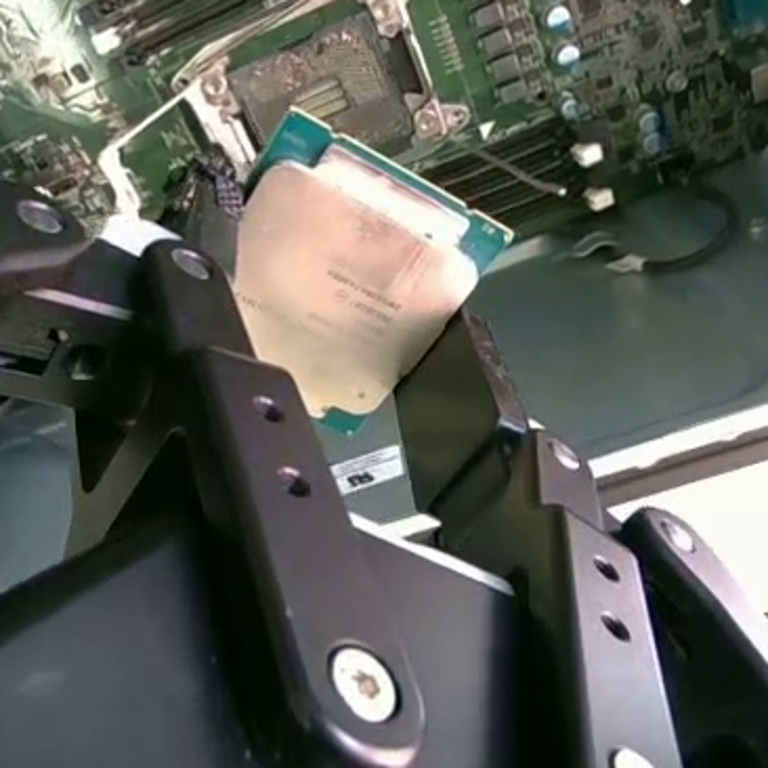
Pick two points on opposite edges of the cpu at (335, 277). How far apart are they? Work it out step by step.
True size ~ 4.3 cm
Edges: (239, 221), (437, 336)
Size in pixels = sqrt((437 - 239)**2 + (336 - 221)**2) = 229 px
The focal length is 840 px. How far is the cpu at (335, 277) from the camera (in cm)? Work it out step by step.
Distance = focal length * true size / size in pixels = 840 * 4.3 / 229 = 15.8 cm
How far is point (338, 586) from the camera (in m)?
0.072
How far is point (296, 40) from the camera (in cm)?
31.4
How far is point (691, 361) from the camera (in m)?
0.259
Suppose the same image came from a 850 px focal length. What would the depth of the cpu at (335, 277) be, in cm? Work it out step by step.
Distance = focal length * true size / size in pixels = 850 * 4.3 / 229 = 16.0 cm
